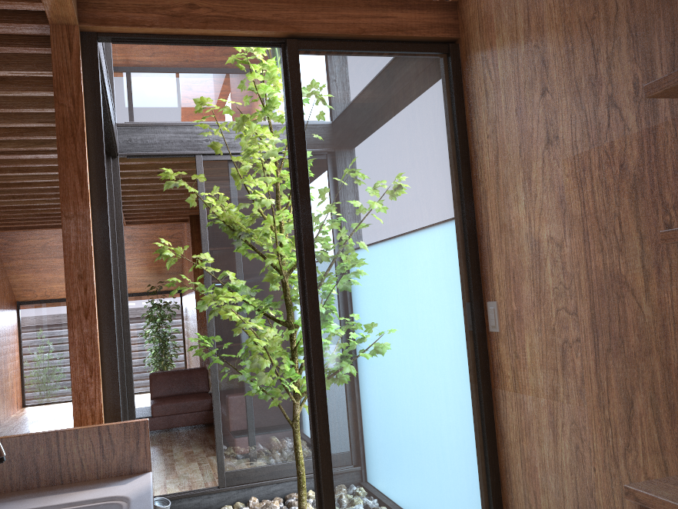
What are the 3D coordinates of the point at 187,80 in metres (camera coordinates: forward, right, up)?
(4.75, -1.05, 1.21)

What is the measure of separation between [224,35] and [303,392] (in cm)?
194

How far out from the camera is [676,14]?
1788 millimetres

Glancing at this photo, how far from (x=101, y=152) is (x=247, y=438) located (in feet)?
8.73

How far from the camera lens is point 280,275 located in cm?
380

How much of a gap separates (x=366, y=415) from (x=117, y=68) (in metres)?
3.13

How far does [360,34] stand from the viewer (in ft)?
9.35

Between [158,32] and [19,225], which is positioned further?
[19,225]

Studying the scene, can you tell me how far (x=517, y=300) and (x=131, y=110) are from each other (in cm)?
311

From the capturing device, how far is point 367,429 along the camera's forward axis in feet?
9.01

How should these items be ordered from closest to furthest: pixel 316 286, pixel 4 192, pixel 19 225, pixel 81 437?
pixel 81 437
pixel 316 286
pixel 4 192
pixel 19 225

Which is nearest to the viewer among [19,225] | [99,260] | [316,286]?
[99,260]

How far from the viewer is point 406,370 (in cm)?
281

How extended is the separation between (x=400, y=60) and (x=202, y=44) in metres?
0.83

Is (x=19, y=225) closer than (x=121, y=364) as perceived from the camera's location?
No

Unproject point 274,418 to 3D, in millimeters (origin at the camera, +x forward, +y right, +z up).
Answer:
(4715, -449, -1136)

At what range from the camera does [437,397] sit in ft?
9.32

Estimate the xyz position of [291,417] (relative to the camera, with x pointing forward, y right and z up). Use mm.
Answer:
(4750, -329, -1134)

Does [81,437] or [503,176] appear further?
[503,176]

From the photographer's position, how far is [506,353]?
275cm

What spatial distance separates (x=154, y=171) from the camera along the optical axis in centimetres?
546

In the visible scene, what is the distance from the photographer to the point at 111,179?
177 inches

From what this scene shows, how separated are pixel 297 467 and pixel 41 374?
7720 mm
